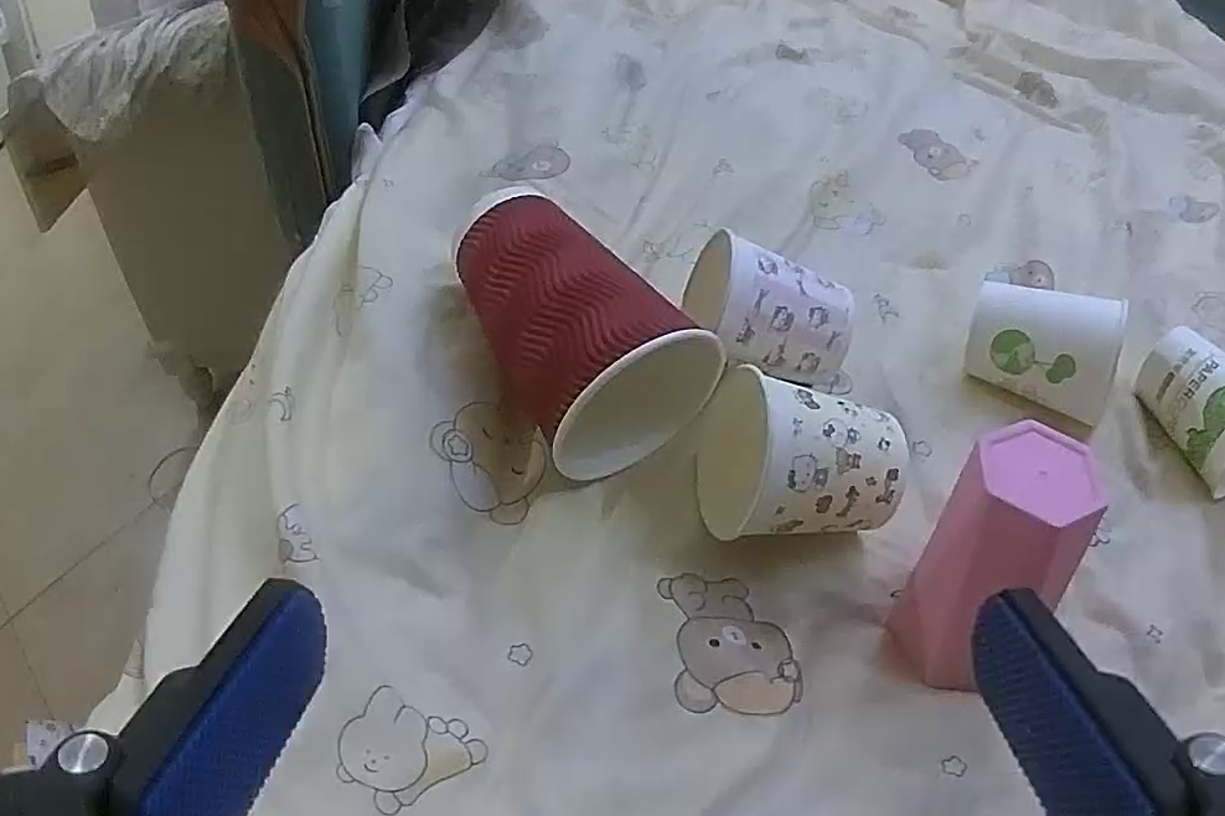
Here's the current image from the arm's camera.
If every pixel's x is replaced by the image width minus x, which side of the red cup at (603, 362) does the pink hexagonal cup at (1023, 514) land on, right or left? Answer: left
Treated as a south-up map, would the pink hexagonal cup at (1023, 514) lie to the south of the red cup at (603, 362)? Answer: no
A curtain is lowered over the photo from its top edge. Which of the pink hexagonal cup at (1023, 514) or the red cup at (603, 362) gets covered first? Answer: the red cup
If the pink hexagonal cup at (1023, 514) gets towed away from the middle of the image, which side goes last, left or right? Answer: left
